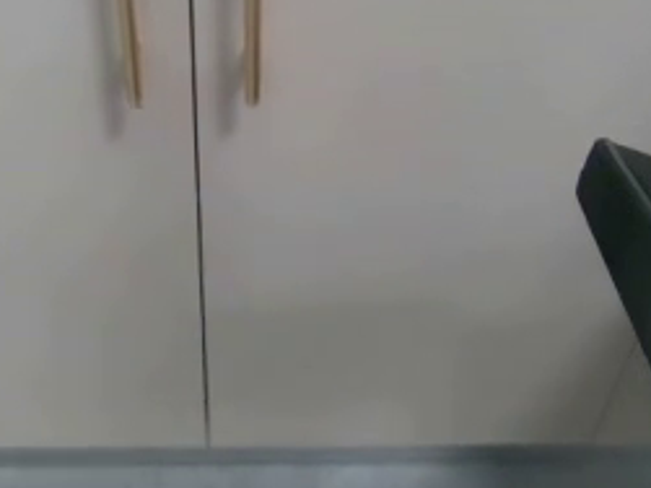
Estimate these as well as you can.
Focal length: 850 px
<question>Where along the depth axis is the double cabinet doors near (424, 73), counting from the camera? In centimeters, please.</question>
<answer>62.8 cm</answer>
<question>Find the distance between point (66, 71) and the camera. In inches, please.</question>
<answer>23.1 in</answer>
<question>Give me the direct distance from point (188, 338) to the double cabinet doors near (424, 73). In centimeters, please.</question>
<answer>35.2 cm</answer>
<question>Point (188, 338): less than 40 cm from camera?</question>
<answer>No</answer>
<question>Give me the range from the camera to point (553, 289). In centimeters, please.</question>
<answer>81.3 cm</answer>
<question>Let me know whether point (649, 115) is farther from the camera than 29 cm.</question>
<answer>Yes</answer>
